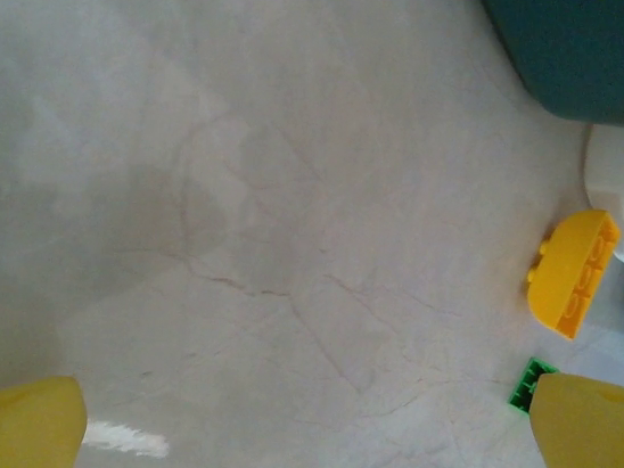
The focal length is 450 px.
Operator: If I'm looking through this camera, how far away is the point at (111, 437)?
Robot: 11 cm
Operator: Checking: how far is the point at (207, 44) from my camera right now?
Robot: 10 cm
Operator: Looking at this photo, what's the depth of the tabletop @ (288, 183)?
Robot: 13 cm
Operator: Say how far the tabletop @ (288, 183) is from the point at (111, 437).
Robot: 8 cm
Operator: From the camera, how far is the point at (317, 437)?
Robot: 16 cm
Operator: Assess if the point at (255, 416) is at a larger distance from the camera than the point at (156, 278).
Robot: yep
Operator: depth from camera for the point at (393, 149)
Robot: 15 cm
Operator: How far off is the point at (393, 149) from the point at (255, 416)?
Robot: 10 cm
